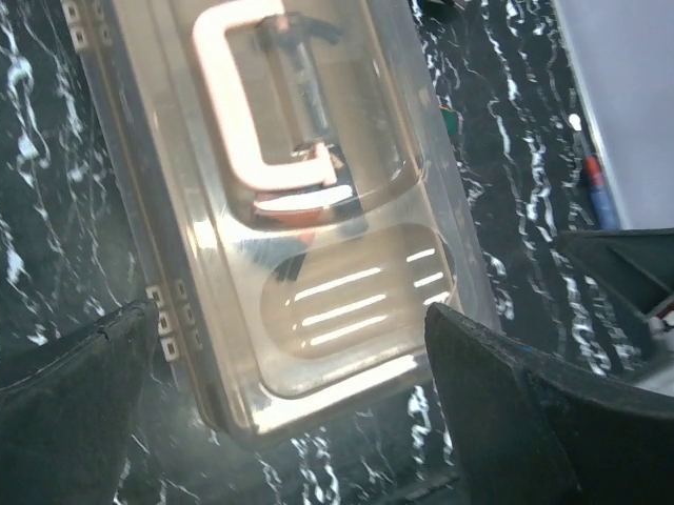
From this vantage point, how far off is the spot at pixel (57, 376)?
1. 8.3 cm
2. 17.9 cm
1.
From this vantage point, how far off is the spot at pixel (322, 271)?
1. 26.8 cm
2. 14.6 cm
1.
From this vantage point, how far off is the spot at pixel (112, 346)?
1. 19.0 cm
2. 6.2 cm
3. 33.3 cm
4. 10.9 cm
4.
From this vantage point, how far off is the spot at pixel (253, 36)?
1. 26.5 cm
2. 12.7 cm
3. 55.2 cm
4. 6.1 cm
1.
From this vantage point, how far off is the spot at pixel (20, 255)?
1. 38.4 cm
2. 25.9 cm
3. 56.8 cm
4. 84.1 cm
1.
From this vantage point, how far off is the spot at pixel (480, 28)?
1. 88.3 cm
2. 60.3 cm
2.
